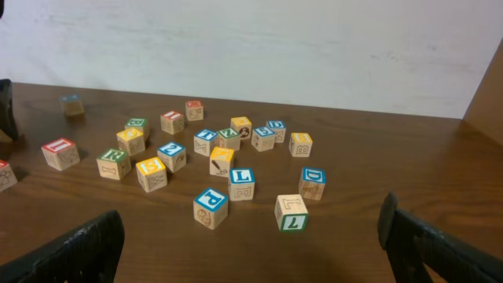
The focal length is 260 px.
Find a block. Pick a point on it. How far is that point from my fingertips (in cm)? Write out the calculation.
Where the fingertips would meet: pixel (248, 234), depth ~ 9.5 cm
Block: pixel (212, 200), depth ~ 28.6 cm
Forward = object depth - fingertip depth = 28.6 - 9.5 = 19.1 cm
Right of the fingertips ~ -4.1 cm
Down from the fingertips ~ 3.3 cm
Distance = sqrt(forward**2 + right**2 + down**2) = sqrt(19.1**2 + (-4.1)**2 + 3.3**2) = 19.8 cm
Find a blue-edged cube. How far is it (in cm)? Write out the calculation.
Pixel: (241, 179)
Edge pixels: (241, 168), (241, 200)
Apparent span = 200 - 168 = 32 px
Actual span ~ 4.1 cm
Depth = focal length * actual span / apparent span = 260 * 4.1 / 32 = 33.3 cm
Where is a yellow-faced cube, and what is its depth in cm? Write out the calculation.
Pixel: (151, 168)
Edge pixels: (147, 159), (157, 188)
Apparent span = sqrt((157 - 147)**2 + (188 - 159)**2) = 31 px
Actual span ~ 4.1 cm
Depth = focal length * actual span / apparent span = 260 * 4.1 / 31 = 34.4 cm
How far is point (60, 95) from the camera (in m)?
0.570
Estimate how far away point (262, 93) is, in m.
0.613
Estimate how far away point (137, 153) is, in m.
0.398
